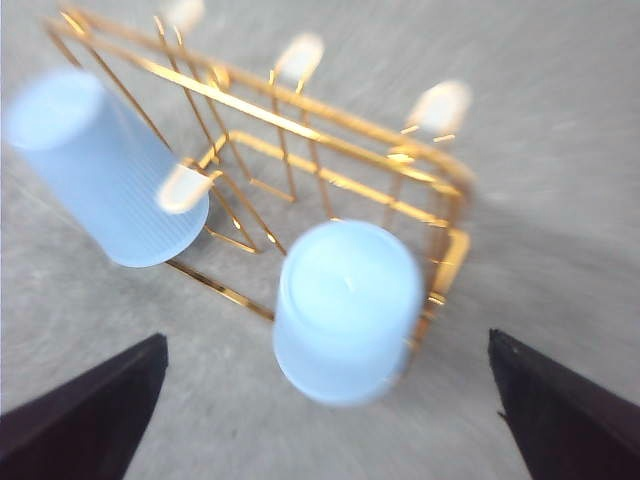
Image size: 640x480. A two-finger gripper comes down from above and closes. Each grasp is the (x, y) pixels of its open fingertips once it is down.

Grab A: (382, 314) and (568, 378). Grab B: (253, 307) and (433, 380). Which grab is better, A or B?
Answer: B

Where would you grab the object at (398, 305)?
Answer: [[274, 279], [427, 360]]

